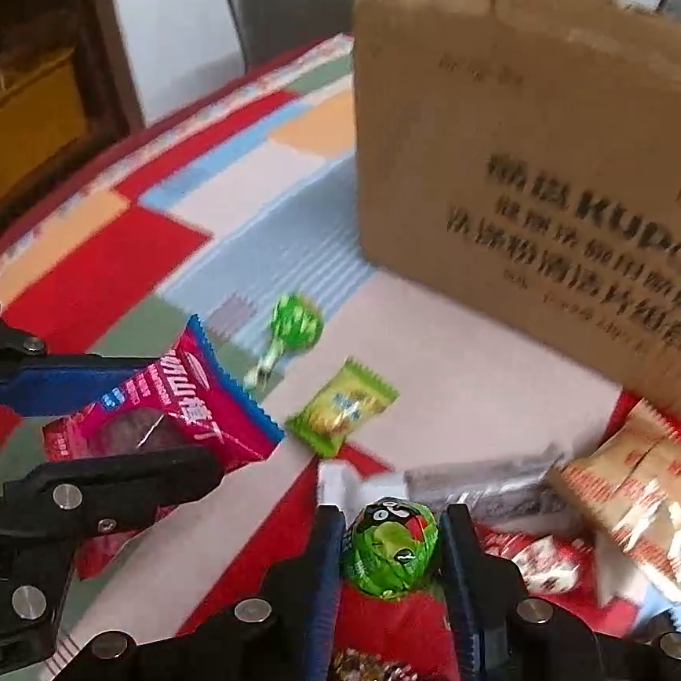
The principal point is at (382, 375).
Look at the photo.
> Tell me the coordinates of the grey bar wrapper in the camera's frame of reference, where the axes are x right, y down, z forward, in centimeters.
[3.3, 3.4, 17.9]
> camera frame is x right, y down, z forward. where is the green wrapped lollipop, in centimeters?
[0.0, 3.5, 10.5]
> Please provide the camera-relative position of the red-white candy as an (x, y, z) triple in centimeters, using the convention x right, y down, z forward.
[5.3, 6.0, 15.8]
